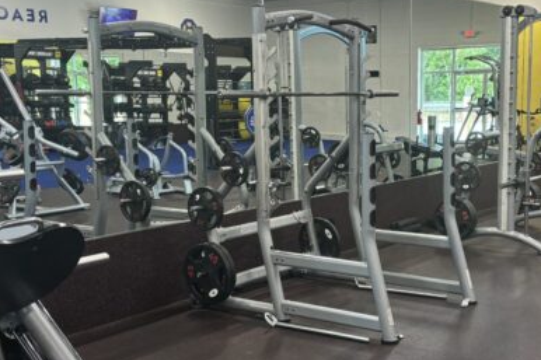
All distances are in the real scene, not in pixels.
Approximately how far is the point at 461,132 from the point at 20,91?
509 centimetres

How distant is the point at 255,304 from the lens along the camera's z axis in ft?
13.3

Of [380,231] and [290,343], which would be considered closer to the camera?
[290,343]

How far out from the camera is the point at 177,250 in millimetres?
4335

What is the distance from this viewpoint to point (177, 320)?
408cm

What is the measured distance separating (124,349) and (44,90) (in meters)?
1.53

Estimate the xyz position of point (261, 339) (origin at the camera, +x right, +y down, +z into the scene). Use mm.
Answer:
(-42, 840, 3694)

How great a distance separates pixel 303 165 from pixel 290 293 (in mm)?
1082

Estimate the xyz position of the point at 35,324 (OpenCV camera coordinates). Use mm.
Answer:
(-715, 446, 2253)

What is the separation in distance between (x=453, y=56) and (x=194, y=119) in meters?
3.41

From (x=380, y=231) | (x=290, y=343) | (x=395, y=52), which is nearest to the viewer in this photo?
(x=290, y=343)

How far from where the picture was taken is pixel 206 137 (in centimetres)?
482

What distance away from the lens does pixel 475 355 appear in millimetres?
3354

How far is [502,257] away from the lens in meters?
5.32

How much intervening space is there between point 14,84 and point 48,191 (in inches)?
57.4

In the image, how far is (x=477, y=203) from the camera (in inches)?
286

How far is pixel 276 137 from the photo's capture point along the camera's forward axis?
5456mm

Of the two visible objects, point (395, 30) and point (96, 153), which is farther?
point (395, 30)

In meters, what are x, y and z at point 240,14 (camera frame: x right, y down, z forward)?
(-0.20, -1.12, 4.82)

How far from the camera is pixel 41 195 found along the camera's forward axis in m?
5.12

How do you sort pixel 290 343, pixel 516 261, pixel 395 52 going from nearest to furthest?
pixel 290 343
pixel 516 261
pixel 395 52

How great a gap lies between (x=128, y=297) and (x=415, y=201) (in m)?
3.20
